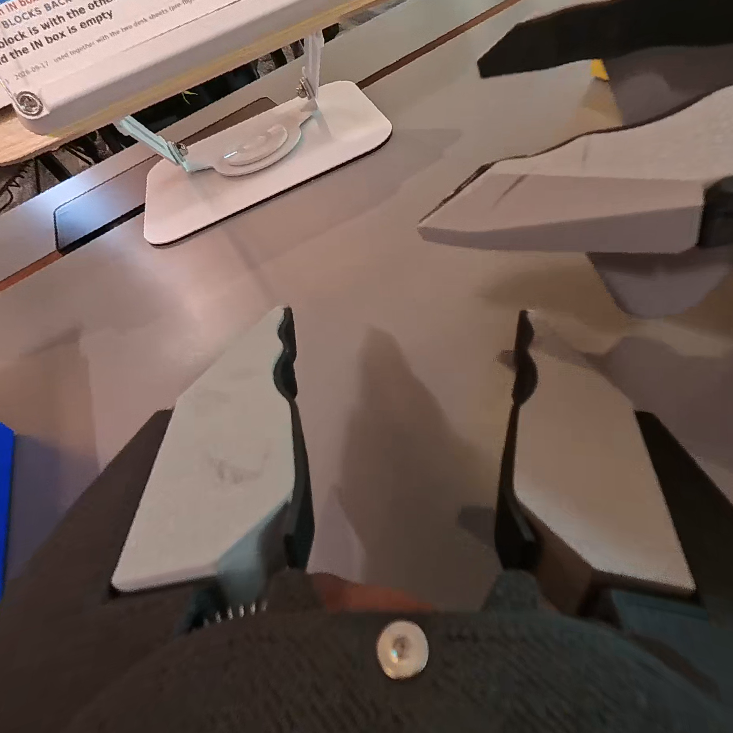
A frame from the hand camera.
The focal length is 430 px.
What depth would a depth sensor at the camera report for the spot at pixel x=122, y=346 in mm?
301 millimetres

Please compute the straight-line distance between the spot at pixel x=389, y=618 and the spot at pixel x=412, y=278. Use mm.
212 millimetres

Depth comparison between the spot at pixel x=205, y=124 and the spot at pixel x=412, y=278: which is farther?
The spot at pixel x=205, y=124

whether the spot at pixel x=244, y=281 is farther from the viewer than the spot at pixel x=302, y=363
Yes

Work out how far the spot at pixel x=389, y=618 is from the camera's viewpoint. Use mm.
55 millimetres

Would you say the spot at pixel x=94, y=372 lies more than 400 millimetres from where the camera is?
No

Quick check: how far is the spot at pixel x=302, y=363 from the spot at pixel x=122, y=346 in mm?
140 millimetres

